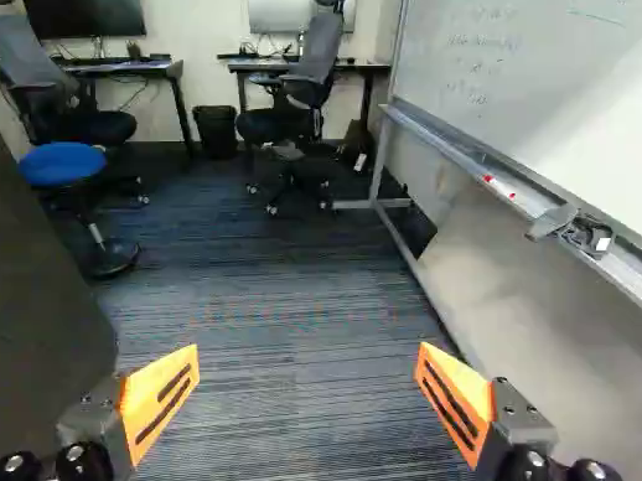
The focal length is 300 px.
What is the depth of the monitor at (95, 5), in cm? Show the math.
Physical size ≈ 79.8 cm
Edges: (26, 9), (139, 4)
Apparent size = √((139 − 26)² + (9 − 4)²) = 113 px
Depth = focal length × physical size / apparent size = 300 × 79.8 / 113 = 211.9 cm
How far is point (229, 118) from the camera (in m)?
2.672
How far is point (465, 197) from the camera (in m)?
1.281
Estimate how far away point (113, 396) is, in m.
0.126
